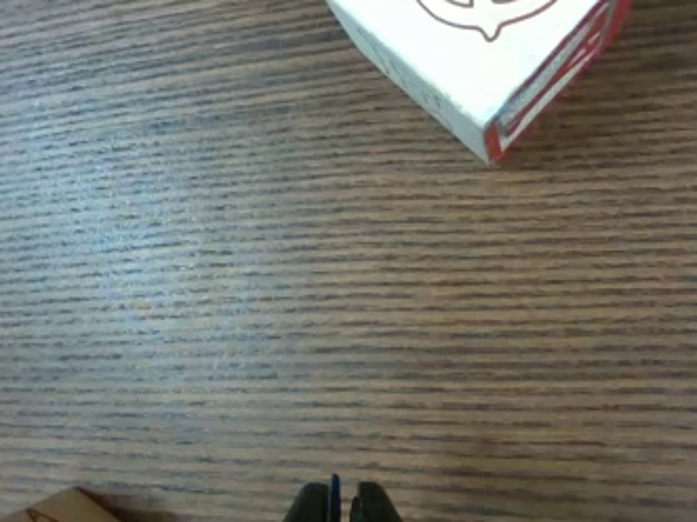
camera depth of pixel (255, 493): 0.126 meters
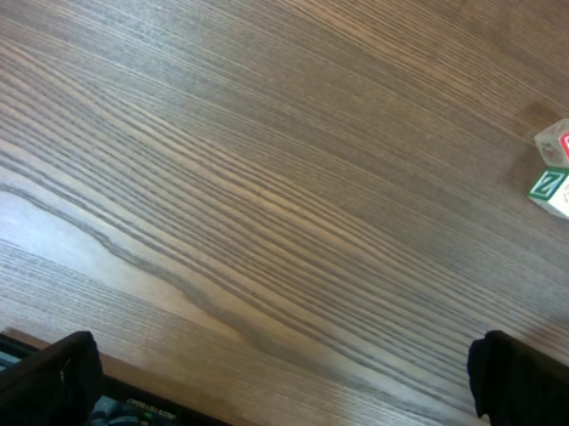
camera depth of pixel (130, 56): 0.305 meters
